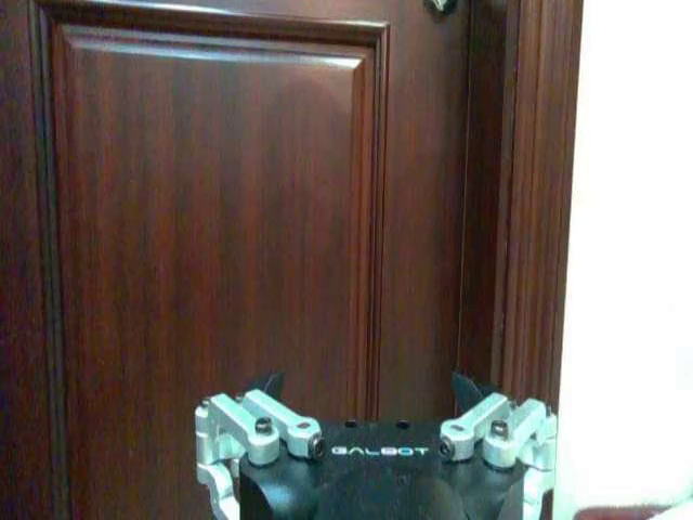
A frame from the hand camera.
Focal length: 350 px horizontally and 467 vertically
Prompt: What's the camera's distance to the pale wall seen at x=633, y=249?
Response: About 420 mm.

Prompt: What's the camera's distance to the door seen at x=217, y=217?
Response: About 461 mm.

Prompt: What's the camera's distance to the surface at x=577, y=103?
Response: About 402 mm.

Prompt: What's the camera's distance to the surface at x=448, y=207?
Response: About 492 mm.

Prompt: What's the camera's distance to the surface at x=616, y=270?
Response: About 419 mm.

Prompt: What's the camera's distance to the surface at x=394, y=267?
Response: About 492 mm.

